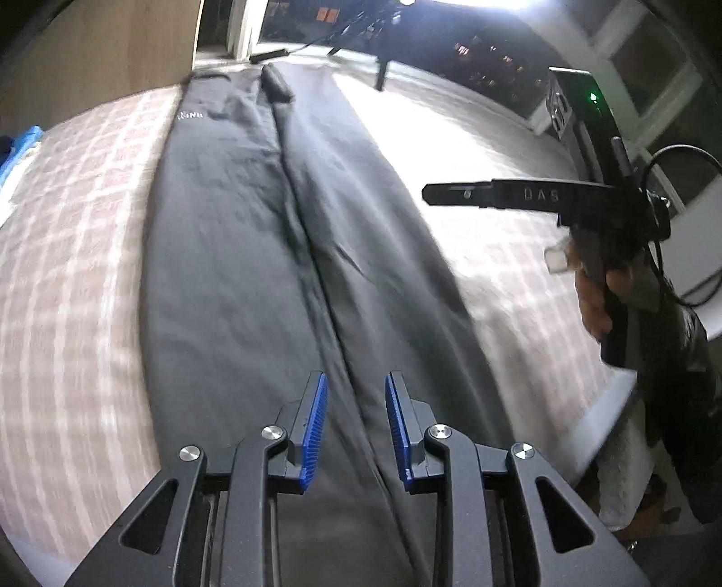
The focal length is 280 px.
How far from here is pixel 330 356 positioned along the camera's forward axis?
157 millimetres

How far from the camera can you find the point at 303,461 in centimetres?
6.8

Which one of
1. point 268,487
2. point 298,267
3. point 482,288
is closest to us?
point 268,487

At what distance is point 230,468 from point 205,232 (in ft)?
0.50

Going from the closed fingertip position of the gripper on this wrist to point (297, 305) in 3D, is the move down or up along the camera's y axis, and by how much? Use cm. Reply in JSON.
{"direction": "up", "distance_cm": 3.4}

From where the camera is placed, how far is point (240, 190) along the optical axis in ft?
0.60

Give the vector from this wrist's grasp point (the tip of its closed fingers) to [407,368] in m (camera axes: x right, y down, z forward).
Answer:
(0.030, 0.005, 0.036)

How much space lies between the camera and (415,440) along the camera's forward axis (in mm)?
75

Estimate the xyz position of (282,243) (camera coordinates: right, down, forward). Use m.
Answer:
(-0.051, -0.040, 0.178)

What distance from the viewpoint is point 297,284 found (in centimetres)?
16.9

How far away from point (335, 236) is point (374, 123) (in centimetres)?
22.4

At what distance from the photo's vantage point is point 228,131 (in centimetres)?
20.5

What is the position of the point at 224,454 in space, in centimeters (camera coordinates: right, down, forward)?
(-4.0, 4.5, 6.7)

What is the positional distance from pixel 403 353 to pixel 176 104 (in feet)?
1.19

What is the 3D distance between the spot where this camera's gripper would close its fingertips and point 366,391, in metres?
0.03

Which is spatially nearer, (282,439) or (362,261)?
(282,439)

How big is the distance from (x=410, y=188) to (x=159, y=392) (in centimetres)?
27.8

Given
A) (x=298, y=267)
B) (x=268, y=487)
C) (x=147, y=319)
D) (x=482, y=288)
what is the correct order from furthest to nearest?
(x=482, y=288), (x=298, y=267), (x=147, y=319), (x=268, y=487)

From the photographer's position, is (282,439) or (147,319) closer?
(282,439)

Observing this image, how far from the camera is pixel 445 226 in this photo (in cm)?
26.2

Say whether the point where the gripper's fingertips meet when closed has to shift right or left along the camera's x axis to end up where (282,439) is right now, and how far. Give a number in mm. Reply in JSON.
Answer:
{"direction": "left", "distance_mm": 22}

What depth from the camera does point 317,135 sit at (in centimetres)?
23.6

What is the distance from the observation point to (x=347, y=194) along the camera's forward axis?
8.13 inches

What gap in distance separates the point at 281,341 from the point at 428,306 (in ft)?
0.32

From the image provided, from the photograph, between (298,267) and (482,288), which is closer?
(298,267)

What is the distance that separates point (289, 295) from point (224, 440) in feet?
0.30

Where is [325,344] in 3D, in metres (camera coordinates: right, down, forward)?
(-0.019, 0.024, 0.159)
